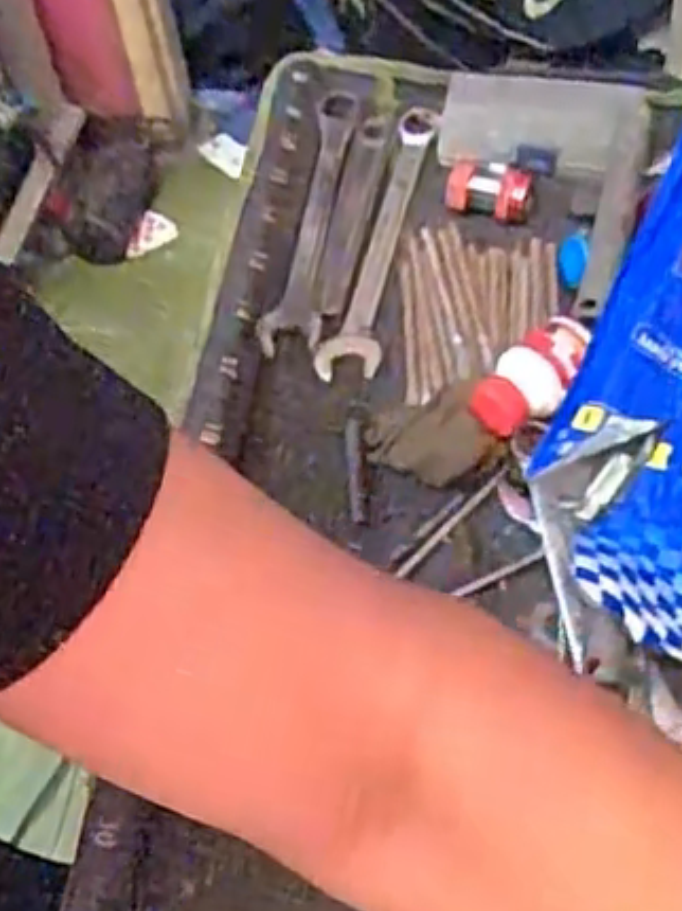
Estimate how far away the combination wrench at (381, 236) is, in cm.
73.7
